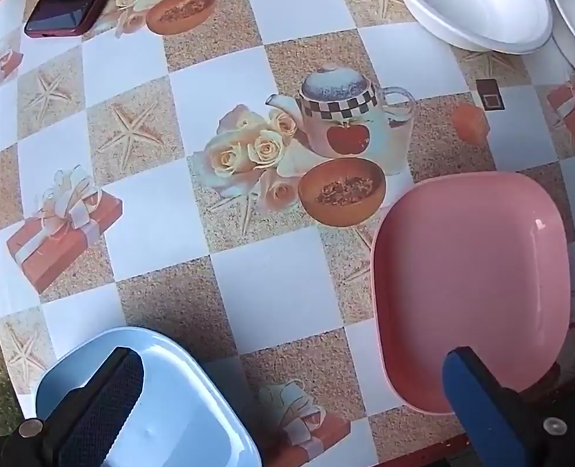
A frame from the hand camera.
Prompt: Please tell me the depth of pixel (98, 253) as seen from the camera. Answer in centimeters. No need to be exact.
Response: 21 centimeters

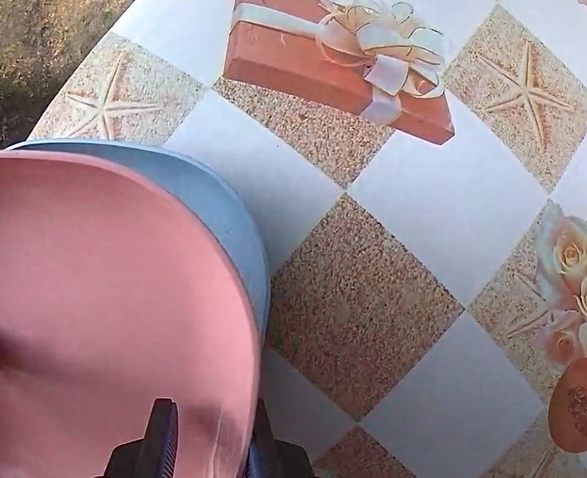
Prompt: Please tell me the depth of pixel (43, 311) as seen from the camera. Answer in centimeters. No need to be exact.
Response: 11 centimeters

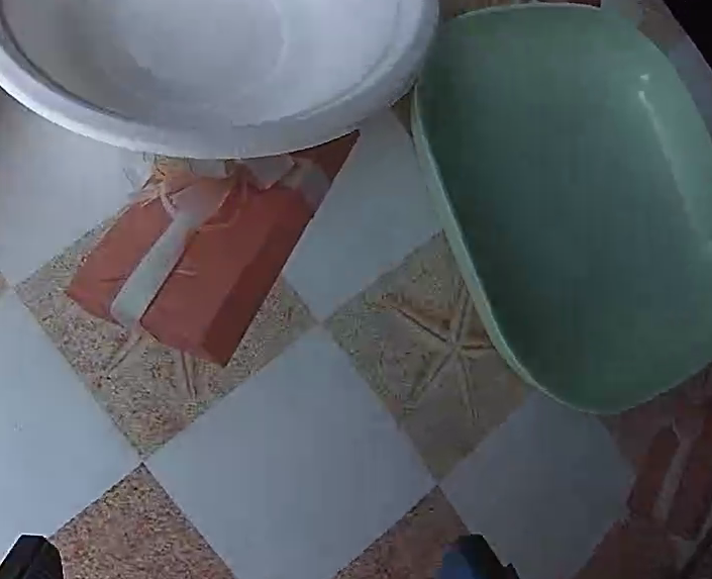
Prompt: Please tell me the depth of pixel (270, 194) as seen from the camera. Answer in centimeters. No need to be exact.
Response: 19 centimeters

